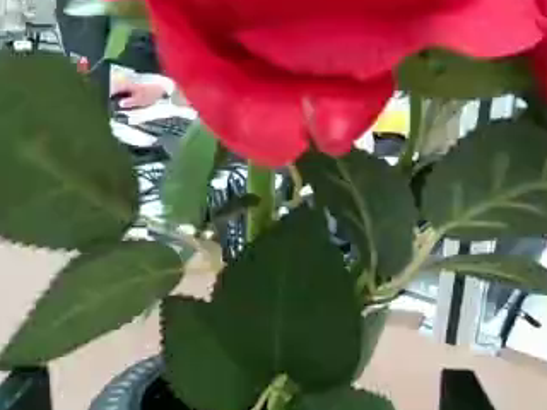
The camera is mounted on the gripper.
[request] The spot at pixel (x=23, y=308) closer than the spot at pixel (x=170, y=62)? Reply YES or NO.
[reply] NO.
[request] The spot at pixel (x=464, y=339) closer than the spot at pixel (x=214, y=393)? Reply YES or NO.
[reply] NO.
[request] The spot at pixel (x=447, y=402) closer than the spot at pixel (x=163, y=272)? Reply YES or NO.
[reply] YES.
[request] Estimate the true distance between the spot at pixel (x=170, y=62) and the spot at pixel (x=23, y=308).
[reply] About 0.614 m.
[request] What is the true 3D distance from the spot at pixel (x=464, y=339) to the spot at pixel (x=214, y=393)?
[reply] Just about 0.498 m.
[request] I need the actual distance from the spot at pixel (x=447, y=402) to the spot at pixel (x=163, y=272), not the on-screen one.
[reply] It's about 0.069 m.
[request] what depth is the spot at pixel (x=310, y=89) at
[reply] Approximately 0.116 m.
